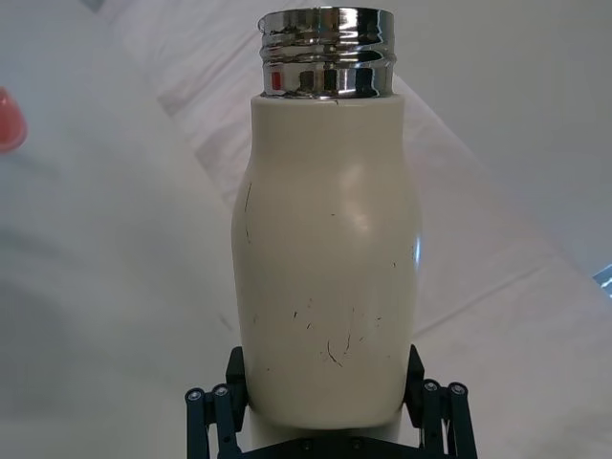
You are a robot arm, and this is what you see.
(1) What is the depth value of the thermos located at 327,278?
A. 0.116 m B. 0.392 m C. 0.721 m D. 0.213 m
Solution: A
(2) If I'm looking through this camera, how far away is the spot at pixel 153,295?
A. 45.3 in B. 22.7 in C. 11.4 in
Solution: C
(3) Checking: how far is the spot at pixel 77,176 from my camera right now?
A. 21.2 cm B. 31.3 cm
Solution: B
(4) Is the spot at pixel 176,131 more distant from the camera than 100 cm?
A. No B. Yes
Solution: A
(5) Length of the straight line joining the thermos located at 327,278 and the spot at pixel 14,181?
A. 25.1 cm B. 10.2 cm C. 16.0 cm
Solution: A
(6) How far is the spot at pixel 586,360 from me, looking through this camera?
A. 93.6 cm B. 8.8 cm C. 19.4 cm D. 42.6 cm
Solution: D
